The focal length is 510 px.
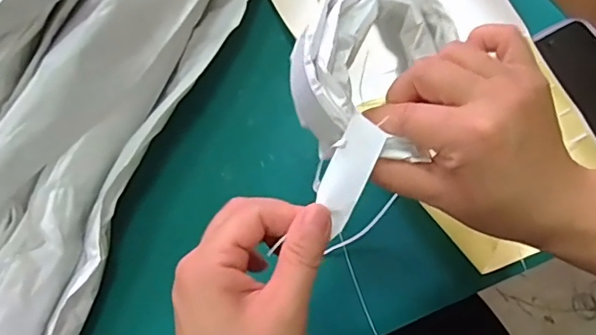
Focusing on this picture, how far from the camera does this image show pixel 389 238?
39.6 centimetres

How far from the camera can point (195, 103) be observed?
0.440 metres

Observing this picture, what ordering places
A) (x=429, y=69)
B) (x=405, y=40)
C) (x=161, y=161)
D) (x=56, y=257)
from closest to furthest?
(x=429, y=69) < (x=405, y=40) < (x=56, y=257) < (x=161, y=161)

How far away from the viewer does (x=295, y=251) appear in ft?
0.776

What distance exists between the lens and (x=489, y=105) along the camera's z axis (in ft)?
0.770

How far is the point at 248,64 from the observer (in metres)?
0.451

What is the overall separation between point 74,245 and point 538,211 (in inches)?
12.36

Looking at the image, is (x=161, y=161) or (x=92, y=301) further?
(x=161, y=161)

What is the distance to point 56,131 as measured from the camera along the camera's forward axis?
359 millimetres

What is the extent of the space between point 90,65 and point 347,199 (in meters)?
0.218

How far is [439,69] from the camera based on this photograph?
0.822ft

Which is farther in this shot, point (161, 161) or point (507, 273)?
point (161, 161)

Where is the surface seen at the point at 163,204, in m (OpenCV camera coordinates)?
(-0.109, 0.030, 0.412)

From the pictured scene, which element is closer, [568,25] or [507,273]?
[507,273]

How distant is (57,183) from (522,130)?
1.022 feet

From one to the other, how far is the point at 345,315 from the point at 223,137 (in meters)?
0.176

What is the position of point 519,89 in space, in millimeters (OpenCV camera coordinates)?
(106, -37, 244)

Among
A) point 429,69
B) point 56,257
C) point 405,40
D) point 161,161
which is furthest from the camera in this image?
point 161,161

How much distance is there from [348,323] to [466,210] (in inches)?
6.39

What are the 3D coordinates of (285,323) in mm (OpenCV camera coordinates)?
(-6, 68, 220)

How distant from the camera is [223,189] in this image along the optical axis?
41.9 centimetres

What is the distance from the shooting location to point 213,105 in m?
0.441

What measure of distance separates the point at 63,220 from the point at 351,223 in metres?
0.215
